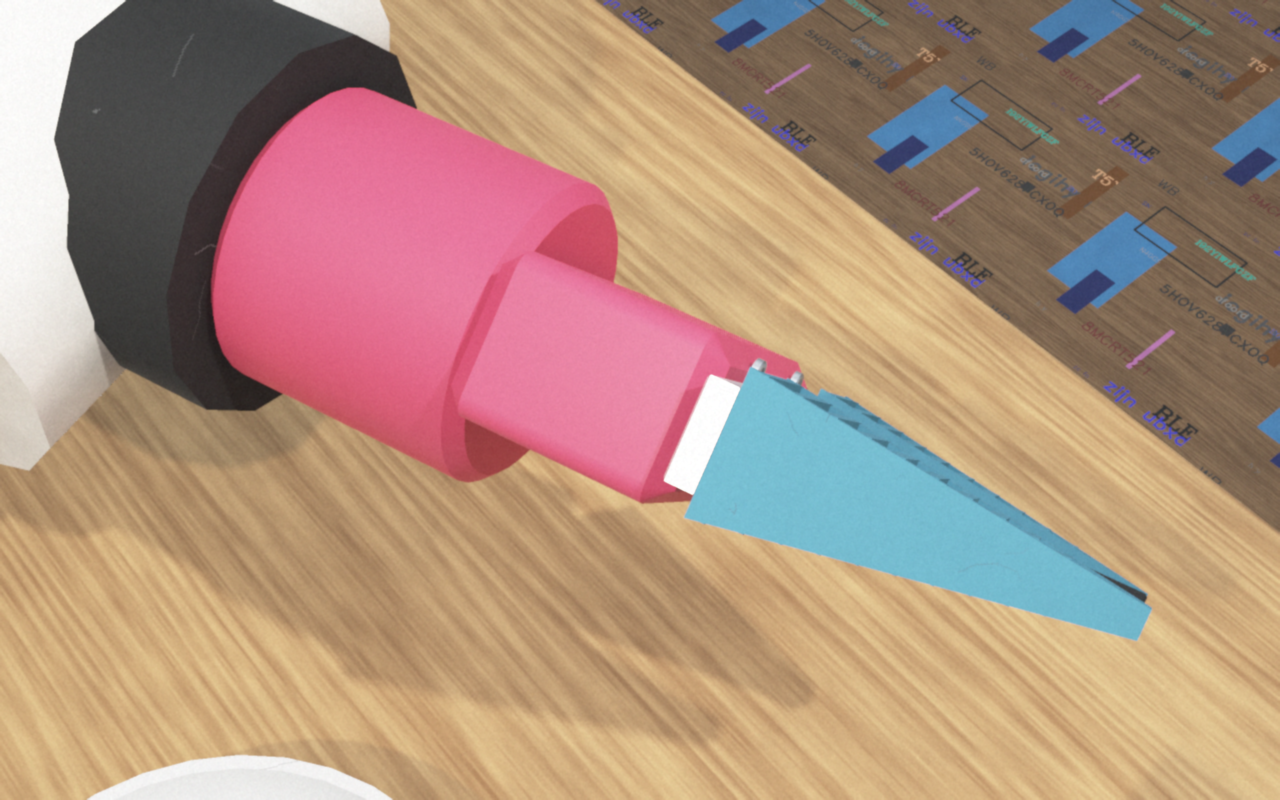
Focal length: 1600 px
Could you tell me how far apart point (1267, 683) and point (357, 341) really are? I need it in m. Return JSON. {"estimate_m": 0.243}
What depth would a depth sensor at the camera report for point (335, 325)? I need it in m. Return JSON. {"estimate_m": 0.283}
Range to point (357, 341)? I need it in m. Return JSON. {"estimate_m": 0.282}
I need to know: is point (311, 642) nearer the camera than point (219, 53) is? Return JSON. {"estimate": false}
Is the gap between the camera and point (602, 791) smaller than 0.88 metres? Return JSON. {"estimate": true}
